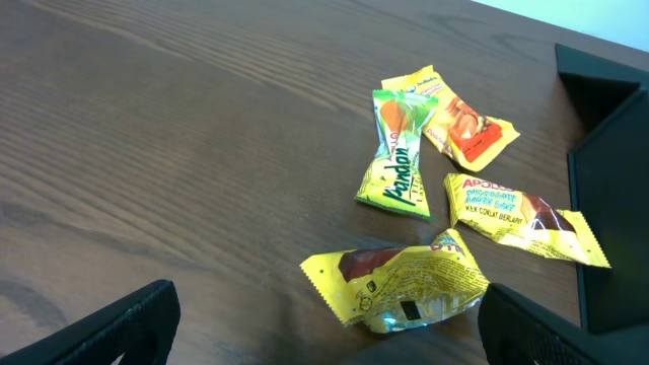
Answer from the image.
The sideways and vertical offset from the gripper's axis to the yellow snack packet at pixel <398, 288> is 0.040 m to the right and 0.060 m down.
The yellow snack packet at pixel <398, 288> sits 0.098 m from the gripper's fingertips.
